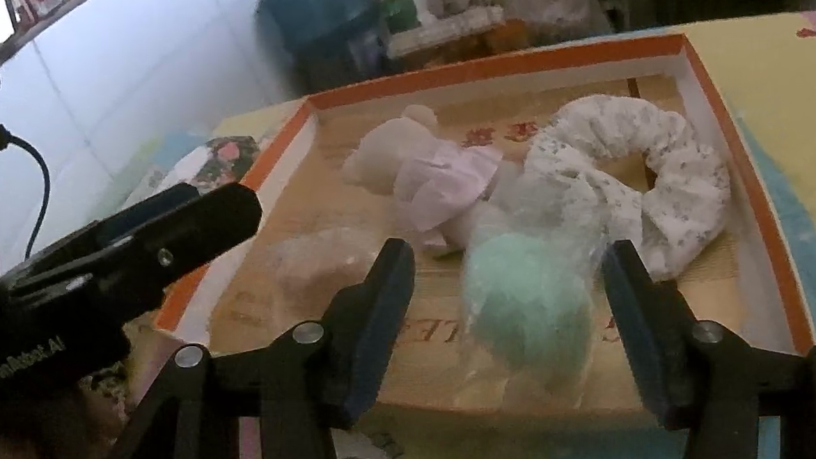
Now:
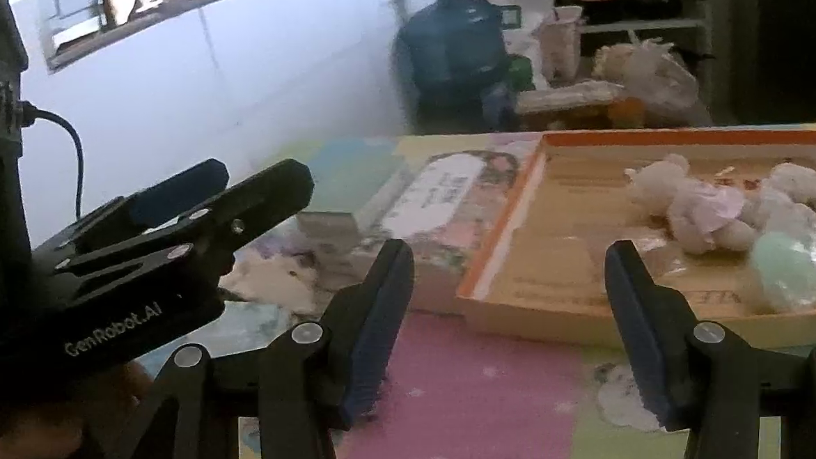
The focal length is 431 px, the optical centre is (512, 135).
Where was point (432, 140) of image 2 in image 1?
[241, 119]
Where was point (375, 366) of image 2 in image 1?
on the gripper
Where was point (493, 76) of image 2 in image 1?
[363, 23]
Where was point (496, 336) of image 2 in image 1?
hidden
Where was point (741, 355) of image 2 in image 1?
on the gripper
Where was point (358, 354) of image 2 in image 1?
on the gripper
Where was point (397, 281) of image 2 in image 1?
on the gripper
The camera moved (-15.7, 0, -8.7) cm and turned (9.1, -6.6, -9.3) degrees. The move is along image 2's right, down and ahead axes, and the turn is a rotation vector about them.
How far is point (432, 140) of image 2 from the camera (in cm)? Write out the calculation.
Match in image 1: (241, 119)
Lens distortion: too large to triangulate
Depth by eye: about 54.7 cm
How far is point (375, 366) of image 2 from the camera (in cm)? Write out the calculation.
Match in image 1: it moves with the camera, so can't triangulate
Depth by eye: about 7.8 cm
